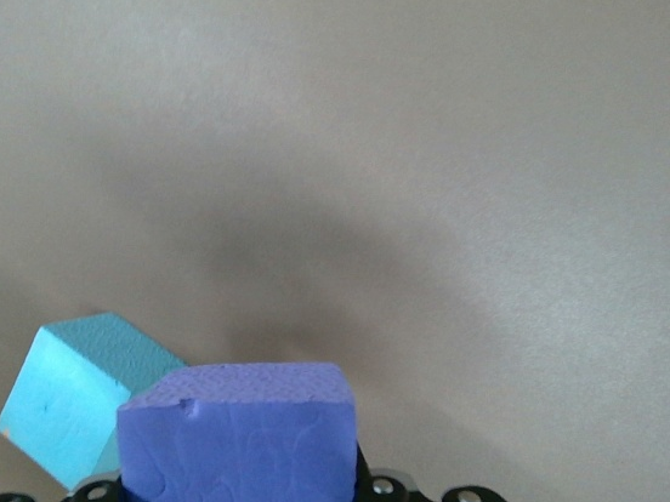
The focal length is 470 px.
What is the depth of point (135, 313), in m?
0.27
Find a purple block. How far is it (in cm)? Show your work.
Position in the image: (239, 451)
Edge pixels: (120, 461), (355, 461)
Size in the image = 355 - 120 = 235 px
Physical size ≈ 5.5 cm
Distance from the camera = focal length · physical size / size in the image = 470 · 5.5 / 235 = 11.0 cm
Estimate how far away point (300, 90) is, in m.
0.24
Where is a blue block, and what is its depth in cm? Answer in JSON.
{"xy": [85, 365], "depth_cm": 22.0}
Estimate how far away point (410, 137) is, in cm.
22.9
